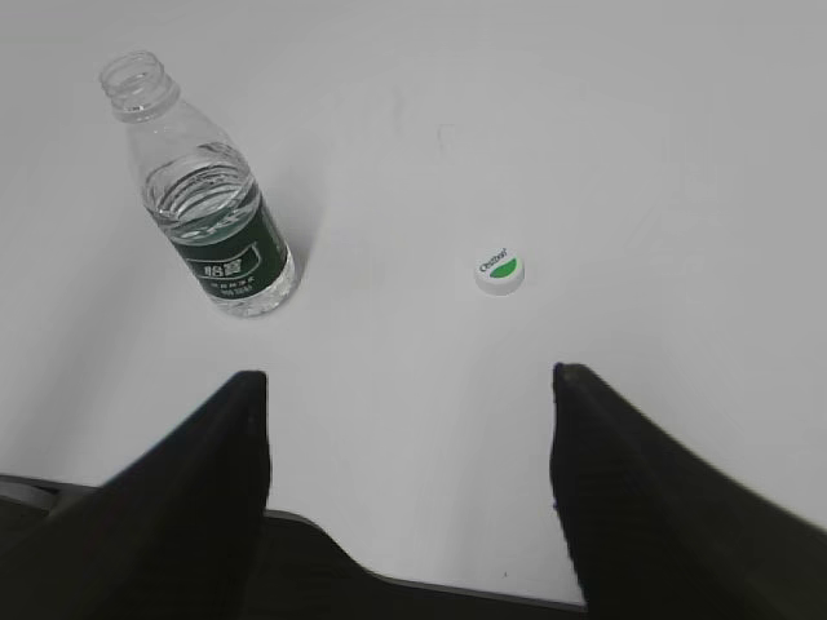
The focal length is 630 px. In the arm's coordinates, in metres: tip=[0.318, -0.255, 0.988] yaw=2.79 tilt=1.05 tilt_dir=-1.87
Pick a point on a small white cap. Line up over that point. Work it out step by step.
Small white cap: pixel (500, 270)
Going straight down, the gripper lands at: (445, 610)
Gap right in the picture: about 0.043 m
Gap up in the picture: about 0.183 m
Picture right, in the arm's axes = (cos(yaw), sin(yaw)) = (cos(2.79), sin(2.79)) = (-0.939, 0.344)
Picture up, in the arm's axes = (-sin(yaw), cos(yaw)) = (-0.344, -0.939)
Move = gap right * picture right + gap up * picture up = 0.043 * (-0.939, 0.344) + 0.183 * (-0.344, -0.939) = (-0.103, -0.157) m
Target = tip + move = (0.318, -0.255) + (-0.103, -0.157) = (0.215, -0.412) m
Length of the move = sqrt((-0.103)^2 + (-0.157)^2) = 0.188 m
Lined up before the move (within 0.02 m)? 0.188 >= 0.02, so no
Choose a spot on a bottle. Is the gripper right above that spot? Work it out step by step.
Bottle: pixel (199, 187)
Going straight down, the gripper lands at: (445, 610)
Gap right in the picture: about -0.115 m
Gap up in the picture: about 0.182 m
Picture right, in the arm's axes = (cos(yaw), sin(yaw)) = (cos(2.79), sin(2.79)) = (-0.939, 0.344)
Picture up, in the arm's axes = (-sin(yaw), cos(yaw)) = (-0.344, -0.939)
Move = gap right * picture right + gap up * picture up = -0.115 * (-0.939, 0.344) + 0.182 * (-0.344, -0.939) = (0.045, -0.210) m
Target = tip + move = (0.318, -0.255) + (0.045, -0.210) = (0.363, -0.465) m
Length of the move = sqrt(0.045^2 + (-0.210)^2) = 0.215 m
Lined up (within 0.02 m)? 0.215 >= 0.02, so no
